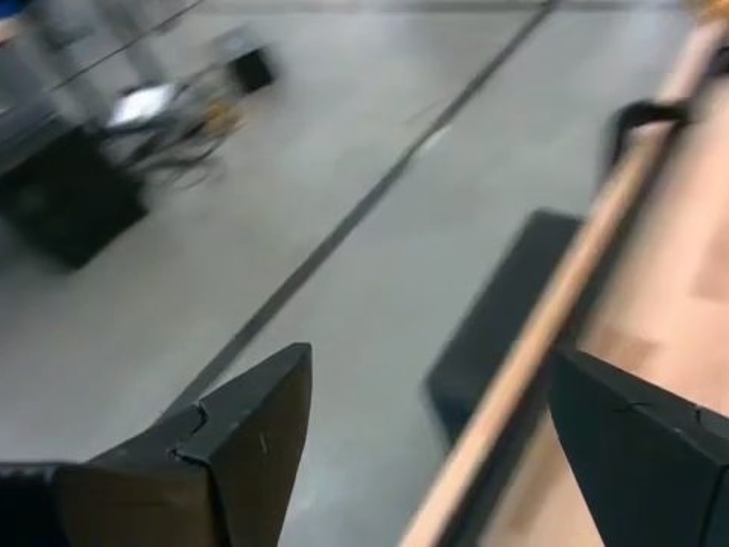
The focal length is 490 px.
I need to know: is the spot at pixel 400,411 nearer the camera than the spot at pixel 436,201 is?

Yes.

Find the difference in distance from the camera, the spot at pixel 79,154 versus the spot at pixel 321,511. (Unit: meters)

0.84m.

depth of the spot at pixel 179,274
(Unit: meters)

2.21m.

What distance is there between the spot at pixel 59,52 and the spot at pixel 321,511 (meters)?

2.47m.

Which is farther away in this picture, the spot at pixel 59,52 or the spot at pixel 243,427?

The spot at pixel 59,52.

